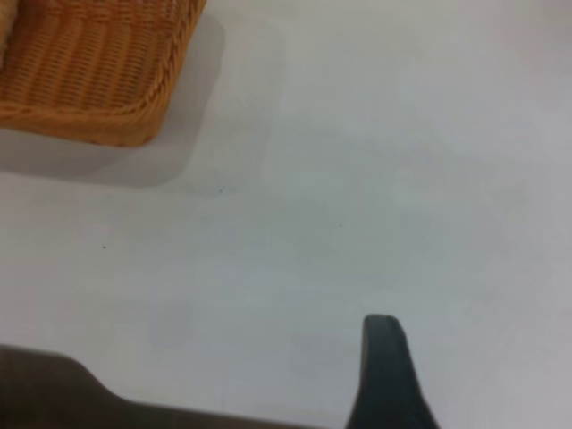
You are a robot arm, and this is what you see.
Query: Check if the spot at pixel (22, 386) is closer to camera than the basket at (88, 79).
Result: yes
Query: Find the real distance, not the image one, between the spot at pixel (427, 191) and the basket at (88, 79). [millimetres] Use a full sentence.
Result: The vector from the spot at pixel (427, 191) to the basket at (88, 79) has a length of 317 millimeters.
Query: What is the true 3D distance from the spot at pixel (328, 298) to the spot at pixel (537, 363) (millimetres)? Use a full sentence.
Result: The 3D distance between the spot at pixel (328, 298) and the spot at pixel (537, 363) comes to 166 millimeters.
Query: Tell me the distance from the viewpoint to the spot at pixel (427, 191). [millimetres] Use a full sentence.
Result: From the lens, the spot at pixel (427, 191) is about 476 millimeters away.
